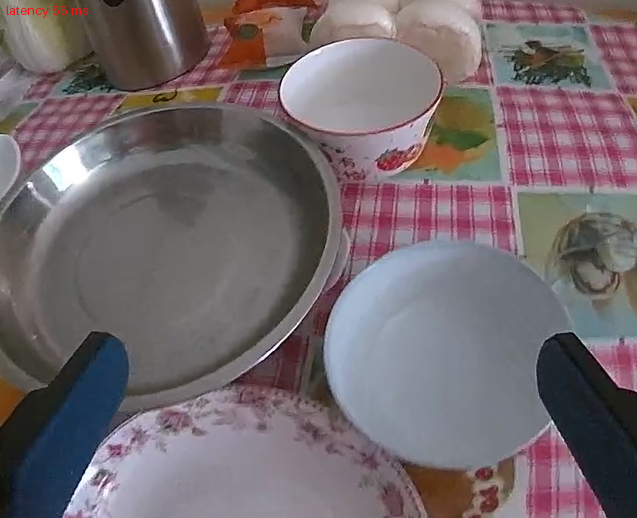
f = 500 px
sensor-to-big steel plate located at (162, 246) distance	30.5 cm.
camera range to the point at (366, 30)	36.9 cm.
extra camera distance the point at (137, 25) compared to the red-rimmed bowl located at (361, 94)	5.7 cm.
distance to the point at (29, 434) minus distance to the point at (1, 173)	-29.7 cm.
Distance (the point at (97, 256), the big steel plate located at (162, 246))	4.7 cm.
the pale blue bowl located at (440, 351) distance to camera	24.2 cm.
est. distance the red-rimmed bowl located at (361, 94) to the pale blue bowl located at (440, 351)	21.4 cm.
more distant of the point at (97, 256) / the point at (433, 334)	The point at (97, 256).
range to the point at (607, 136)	34.0 cm.
